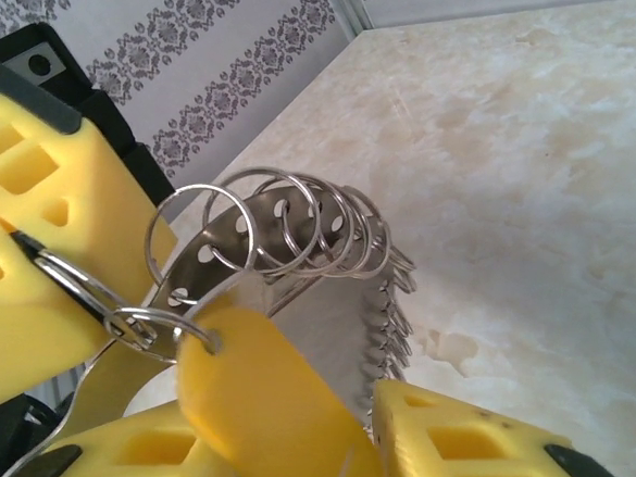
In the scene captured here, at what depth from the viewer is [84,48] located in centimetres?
59.8

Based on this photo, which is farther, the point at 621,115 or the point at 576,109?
the point at 576,109

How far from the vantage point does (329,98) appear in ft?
2.23

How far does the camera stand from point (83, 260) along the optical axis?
0.07 m

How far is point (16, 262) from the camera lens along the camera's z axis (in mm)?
66

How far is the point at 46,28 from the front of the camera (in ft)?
0.42

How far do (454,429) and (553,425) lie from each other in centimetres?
22.2

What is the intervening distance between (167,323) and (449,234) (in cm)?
33.7

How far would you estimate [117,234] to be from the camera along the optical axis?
0.252ft

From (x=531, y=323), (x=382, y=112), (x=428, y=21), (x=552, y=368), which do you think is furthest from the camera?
(x=428, y=21)

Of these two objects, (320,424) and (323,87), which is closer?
(320,424)

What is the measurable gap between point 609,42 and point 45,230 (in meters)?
0.53

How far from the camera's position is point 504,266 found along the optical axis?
1.076 feet

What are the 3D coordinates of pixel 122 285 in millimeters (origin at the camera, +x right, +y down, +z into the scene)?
(-34, 8, 73)

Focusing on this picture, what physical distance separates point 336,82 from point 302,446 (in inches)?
27.59

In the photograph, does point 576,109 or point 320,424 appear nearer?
point 320,424

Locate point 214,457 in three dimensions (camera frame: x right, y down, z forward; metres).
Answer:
(-0.015, 0.032, 0.062)

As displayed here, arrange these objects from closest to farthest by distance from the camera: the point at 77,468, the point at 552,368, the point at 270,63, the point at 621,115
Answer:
the point at 77,468
the point at 552,368
the point at 621,115
the point at 270,63

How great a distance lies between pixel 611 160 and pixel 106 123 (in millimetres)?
363

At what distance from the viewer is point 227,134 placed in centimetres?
75.2

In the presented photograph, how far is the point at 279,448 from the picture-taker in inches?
2.65

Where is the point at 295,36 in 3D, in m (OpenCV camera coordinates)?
(-0.041, -0.367, 0.772)

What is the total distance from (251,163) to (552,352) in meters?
0.51
